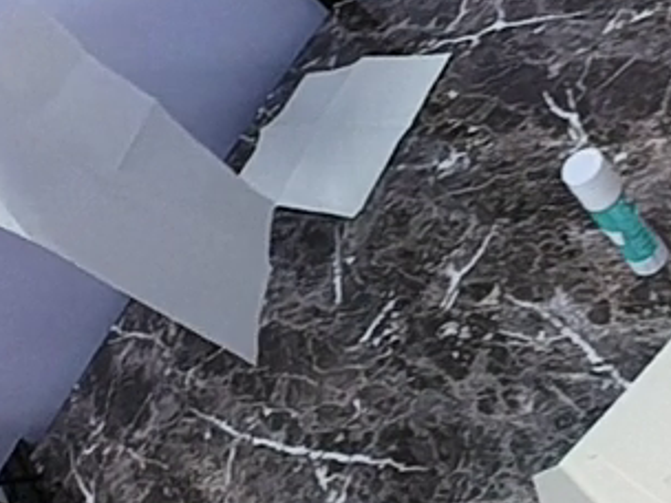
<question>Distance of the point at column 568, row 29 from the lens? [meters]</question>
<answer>0.586</answer>
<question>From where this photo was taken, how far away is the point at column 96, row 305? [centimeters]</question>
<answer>90.0</answer>
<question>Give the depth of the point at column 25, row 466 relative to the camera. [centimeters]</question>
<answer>82.7</answer>
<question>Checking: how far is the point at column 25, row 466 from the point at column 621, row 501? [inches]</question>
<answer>28.2</answer>
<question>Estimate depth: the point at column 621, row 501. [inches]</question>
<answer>13.4</answer>
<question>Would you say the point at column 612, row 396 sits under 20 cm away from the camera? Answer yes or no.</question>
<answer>no</answer>
